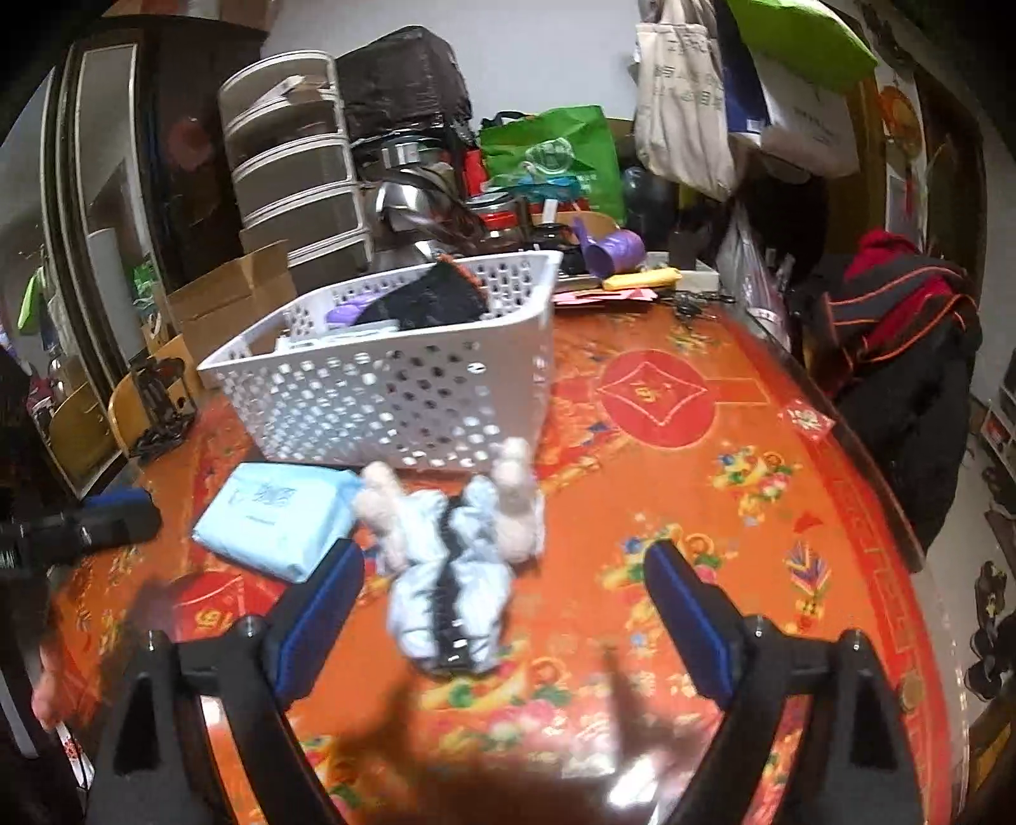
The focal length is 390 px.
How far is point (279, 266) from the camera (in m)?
0.509
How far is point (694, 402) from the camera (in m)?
0.324
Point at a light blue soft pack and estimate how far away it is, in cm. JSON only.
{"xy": [273, 520], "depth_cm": 23.0}
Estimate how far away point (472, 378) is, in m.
0.220
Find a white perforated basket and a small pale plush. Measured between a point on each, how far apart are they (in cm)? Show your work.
White perforated basket: at (421, 399), depth: about 23.5 cm
Small pale plush: at (516, 531), depth: about 19.4 cm
Offset in the image plane: about 9.1 cm
Depth offset = 23.5 - 19.4 = 4.1 cm
Distance = sqrt(offset in the image plane^2 + depth offset^2) = sqrt(9.1^2 + 4.1^2) = 10.0 cm
